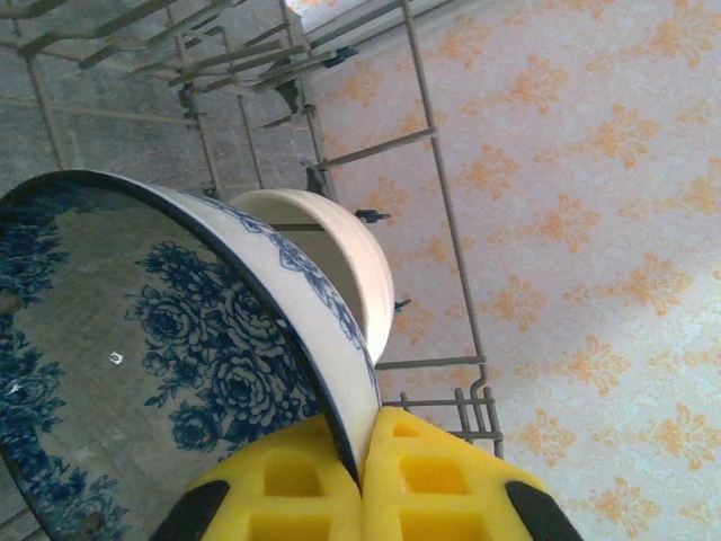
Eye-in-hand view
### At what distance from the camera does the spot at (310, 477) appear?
6.9 centimeters

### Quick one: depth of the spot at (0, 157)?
20.4 centimeters

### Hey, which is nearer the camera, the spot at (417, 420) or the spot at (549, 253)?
the spot at (417, 420)

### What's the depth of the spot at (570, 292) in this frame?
43.9 centimeters

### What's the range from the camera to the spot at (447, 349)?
50.0 centimeters

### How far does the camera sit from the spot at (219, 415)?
12.8 centimeters

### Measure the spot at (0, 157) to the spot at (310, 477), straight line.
22.6 centimeters

